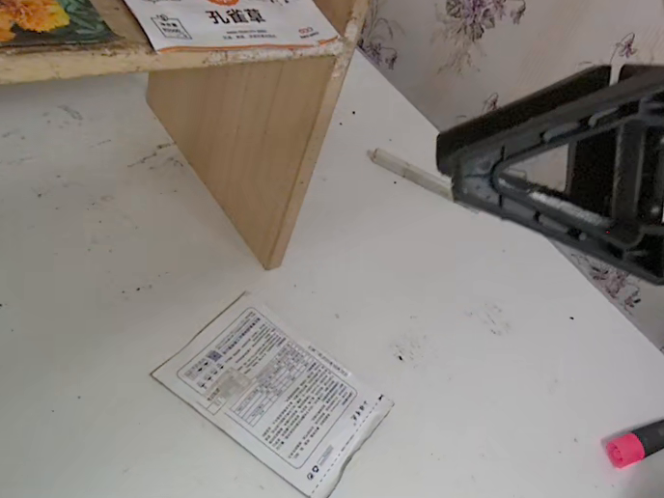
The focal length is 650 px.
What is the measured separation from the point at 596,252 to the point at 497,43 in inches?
25.41

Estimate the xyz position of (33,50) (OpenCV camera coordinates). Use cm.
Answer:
(-12.4, -7.7, 33.5)

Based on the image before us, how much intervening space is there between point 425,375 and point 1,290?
1.023 ft

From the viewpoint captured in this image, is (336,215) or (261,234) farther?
(336,215)

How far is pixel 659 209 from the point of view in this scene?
0.21 metres

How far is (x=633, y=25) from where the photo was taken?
27.32 inches

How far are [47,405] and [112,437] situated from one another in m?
0.04

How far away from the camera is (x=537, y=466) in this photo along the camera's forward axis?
0.53 metres

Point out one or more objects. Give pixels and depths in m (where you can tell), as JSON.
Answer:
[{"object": "pink-capped highlighter", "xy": [643, 441], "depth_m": 0.562}, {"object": "thin white stick", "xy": [406, 171]}]

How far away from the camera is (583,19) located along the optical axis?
2.395ft

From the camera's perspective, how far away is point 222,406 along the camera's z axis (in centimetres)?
48.5

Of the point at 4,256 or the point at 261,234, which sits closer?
the point at 4,256

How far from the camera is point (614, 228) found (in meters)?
0.22

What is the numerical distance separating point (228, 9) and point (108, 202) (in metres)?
0.23

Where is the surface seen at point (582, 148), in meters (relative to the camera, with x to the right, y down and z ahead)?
(0.093, -0.035, 0.235)

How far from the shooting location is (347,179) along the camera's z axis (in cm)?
69.0

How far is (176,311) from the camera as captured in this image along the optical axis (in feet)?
1.74

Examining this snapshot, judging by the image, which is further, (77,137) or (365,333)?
(77,137)
